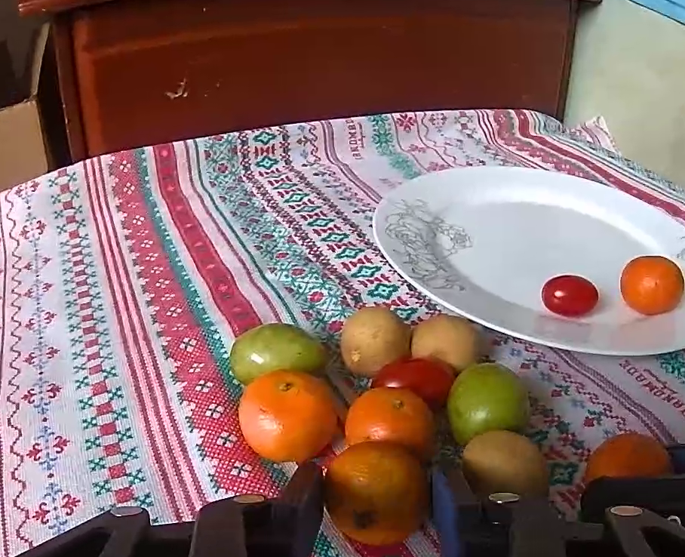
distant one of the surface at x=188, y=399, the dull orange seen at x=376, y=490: surface at x=188, y=399
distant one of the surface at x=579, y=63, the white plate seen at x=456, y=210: surface at x=579, y=63
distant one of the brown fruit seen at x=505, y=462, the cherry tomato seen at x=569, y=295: cherry tomato
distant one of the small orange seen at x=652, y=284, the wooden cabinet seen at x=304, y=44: wooden cabinet
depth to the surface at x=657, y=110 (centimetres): 44.0
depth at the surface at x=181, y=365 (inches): 8.8
